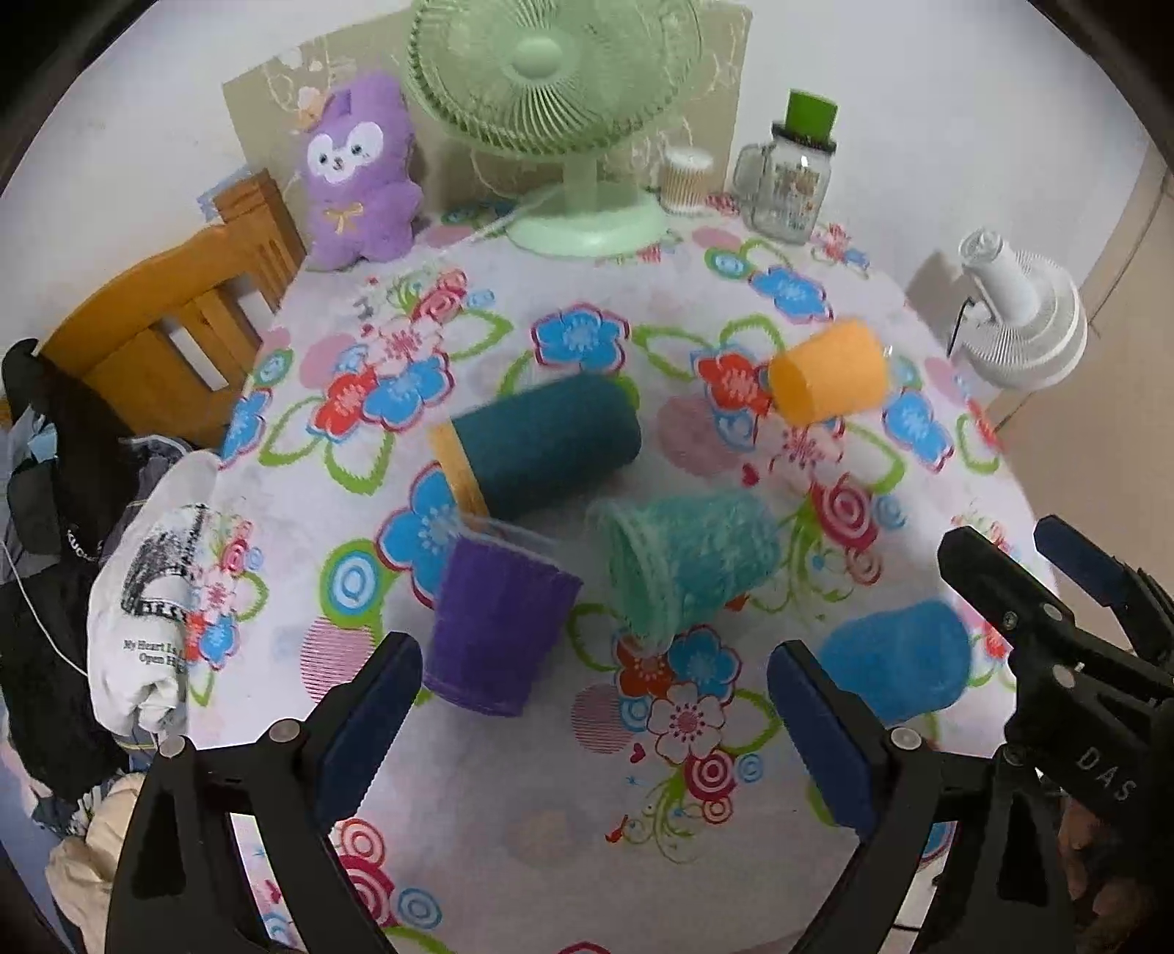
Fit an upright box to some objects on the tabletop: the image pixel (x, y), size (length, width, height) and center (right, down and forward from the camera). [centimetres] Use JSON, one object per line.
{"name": "purple plastic cup", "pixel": [502, 605], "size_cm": [7.6, 5.5, 7.0], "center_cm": [-4.2, 7.2, 19.9]}
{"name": "teal plastic cup", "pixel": [673, 563], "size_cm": [8.3, 6.8, 7.4], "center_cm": [5.3, 4.2, 21.3]}

